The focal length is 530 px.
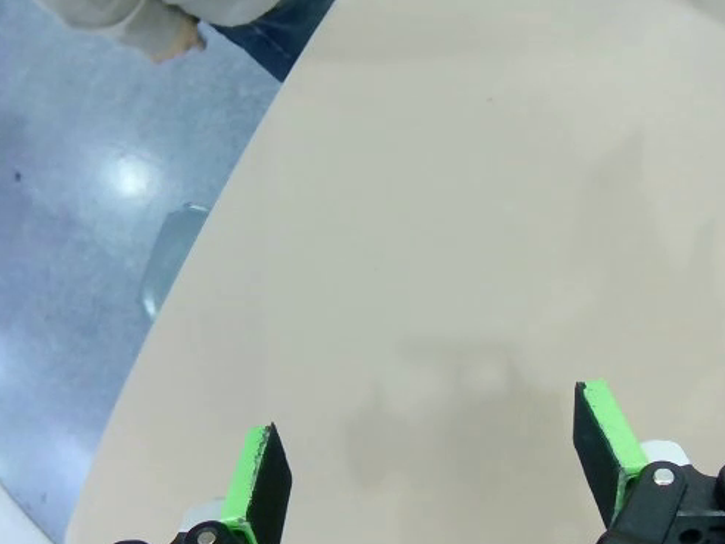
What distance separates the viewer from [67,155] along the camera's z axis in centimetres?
173.5

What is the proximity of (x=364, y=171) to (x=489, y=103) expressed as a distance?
0.395ft

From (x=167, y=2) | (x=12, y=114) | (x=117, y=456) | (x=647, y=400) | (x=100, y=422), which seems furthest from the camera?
(x=12, y=114)

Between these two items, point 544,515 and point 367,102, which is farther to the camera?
point 367,102

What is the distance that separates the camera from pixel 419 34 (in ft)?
1.475

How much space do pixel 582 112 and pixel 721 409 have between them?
26.3 centimetres

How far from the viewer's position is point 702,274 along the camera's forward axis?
362 mm

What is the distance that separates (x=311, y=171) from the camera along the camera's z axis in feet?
1.476

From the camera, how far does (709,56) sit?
0.385m

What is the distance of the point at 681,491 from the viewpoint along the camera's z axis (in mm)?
78

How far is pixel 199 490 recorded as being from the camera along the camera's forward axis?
42.2 centimetres

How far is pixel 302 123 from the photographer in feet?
1.504

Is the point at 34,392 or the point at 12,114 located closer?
the point at 34,392

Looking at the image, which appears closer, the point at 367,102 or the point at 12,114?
the point at 367,102

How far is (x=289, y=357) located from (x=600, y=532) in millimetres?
285

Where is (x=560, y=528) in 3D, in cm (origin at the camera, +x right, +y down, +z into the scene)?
(15.2, 19.3, 35.4)

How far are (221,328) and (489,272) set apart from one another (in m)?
0.227

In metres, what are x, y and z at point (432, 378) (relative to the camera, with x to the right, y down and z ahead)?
(0.053, 0.080, 0.398)

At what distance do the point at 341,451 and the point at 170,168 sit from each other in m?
1.410

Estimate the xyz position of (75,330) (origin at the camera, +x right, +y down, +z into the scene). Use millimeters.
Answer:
(-948, 194, 1589)

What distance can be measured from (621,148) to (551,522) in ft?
0.980

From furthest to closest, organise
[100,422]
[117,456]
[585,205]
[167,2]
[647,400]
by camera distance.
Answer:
1. [100,422]
2. [167,2]
3. [117,456]
4. [585,205]
5. [647,400]

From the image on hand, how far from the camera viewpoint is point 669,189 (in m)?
0.379
